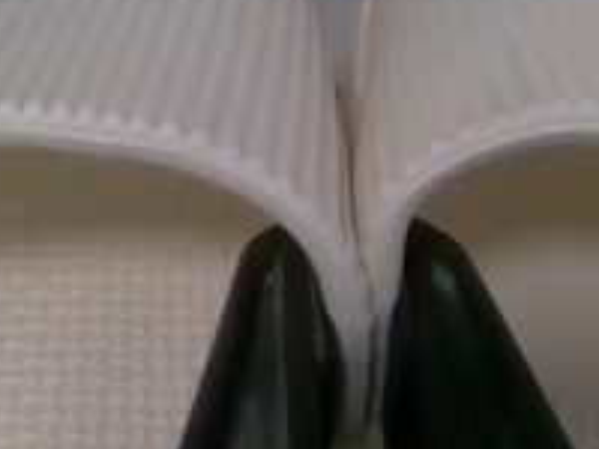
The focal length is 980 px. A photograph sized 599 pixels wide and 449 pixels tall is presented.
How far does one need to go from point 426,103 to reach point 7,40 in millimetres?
50

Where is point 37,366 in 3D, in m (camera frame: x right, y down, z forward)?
(-0.036, 0.020, 0.135)

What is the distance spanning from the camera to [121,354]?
137 mm

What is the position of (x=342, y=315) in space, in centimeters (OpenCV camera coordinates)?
(0.5, 1.0, 10.6)

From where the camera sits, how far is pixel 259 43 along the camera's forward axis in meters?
0.125

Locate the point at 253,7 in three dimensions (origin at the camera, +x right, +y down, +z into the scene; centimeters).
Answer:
(-0.6, -2.9, 13.3)

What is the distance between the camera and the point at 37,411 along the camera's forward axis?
0.132 meters

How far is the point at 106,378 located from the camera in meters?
0.135

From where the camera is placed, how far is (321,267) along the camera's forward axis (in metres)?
0.107

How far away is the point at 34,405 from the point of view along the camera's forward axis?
132 mm

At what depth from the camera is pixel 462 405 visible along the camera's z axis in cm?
9.0

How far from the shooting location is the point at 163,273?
14.2 centimetres

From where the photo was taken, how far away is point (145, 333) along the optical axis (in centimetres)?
13.8
